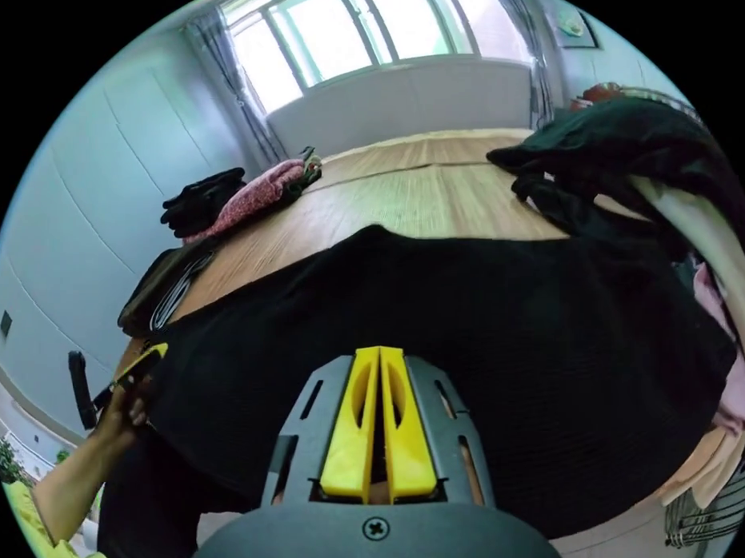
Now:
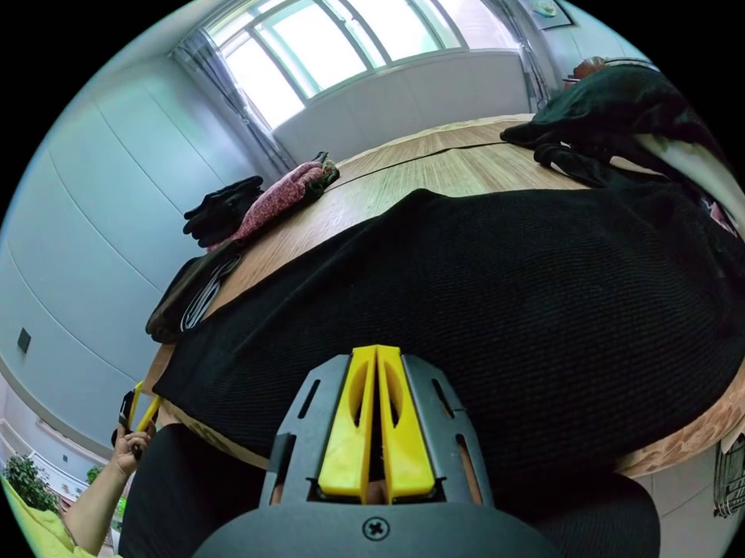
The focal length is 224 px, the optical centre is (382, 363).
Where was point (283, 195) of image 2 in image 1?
[260, 195]
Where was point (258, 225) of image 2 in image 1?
[232, 221]
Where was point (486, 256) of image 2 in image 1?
[416, 321]
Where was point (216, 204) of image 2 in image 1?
[194, 196]
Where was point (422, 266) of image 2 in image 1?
[357, 322]
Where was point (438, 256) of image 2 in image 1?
[374, 312]
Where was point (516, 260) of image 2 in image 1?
[442, 330]
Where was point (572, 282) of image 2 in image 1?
[488, 364]
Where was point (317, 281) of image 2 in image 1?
[269, 317]
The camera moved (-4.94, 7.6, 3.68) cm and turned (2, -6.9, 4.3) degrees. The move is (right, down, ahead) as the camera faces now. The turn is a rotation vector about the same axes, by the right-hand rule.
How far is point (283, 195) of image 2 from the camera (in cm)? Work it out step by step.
Same point in image 1: (260, 195)
Lens distortion: too large to triangulate
Depth by eye: about 75.3 cm
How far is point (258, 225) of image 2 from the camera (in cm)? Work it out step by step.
Same point in image 1: (232, 221)
Lens distortion: too large to triangulate
Depth by eye: about 85.0 cm
